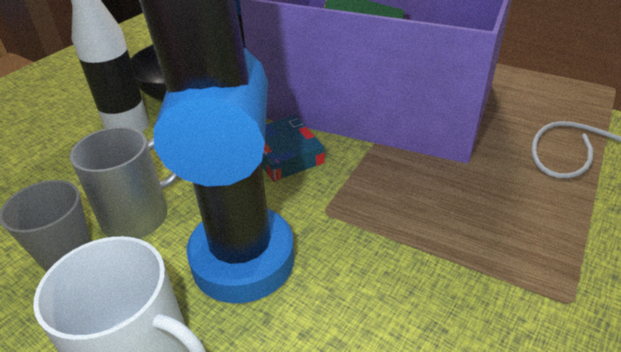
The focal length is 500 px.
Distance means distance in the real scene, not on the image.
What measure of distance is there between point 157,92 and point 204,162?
14.58 inches

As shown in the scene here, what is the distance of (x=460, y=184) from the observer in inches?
23.27

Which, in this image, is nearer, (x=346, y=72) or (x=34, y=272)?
(x=34, y=272)

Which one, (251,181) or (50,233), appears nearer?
(251,181)

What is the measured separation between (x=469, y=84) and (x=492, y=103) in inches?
7.30

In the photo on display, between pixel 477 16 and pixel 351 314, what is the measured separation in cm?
46.6

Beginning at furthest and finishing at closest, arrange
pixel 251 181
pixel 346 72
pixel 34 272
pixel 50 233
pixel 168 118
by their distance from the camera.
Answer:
pixel 346 72 → pixel 34 272 → pixel 50 233 → pixel 251 181 → pixel 168 118

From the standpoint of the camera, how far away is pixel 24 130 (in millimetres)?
709

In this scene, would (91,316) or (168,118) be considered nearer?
(168,118)

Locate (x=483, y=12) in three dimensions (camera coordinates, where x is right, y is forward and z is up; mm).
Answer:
(239, 692, 225)

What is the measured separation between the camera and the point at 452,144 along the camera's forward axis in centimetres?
61.2

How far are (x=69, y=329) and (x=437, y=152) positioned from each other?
1.462 ft

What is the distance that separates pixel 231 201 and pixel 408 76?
27.7 cm

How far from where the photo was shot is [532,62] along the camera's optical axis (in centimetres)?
236.1

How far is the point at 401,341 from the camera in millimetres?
440

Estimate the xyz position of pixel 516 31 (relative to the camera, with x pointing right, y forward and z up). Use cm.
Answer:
(107.7, 261.4, 75.2)

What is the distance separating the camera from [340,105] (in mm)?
642

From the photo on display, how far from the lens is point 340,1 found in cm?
64.7

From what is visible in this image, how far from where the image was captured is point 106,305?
0.439 m

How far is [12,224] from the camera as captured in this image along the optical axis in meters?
0.480

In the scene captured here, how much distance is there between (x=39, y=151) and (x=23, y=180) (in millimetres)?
59

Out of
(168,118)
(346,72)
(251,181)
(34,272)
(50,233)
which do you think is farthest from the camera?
(346,72)

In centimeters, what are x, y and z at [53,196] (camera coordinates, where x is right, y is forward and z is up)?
(-26.3, 51.2, -2.1)
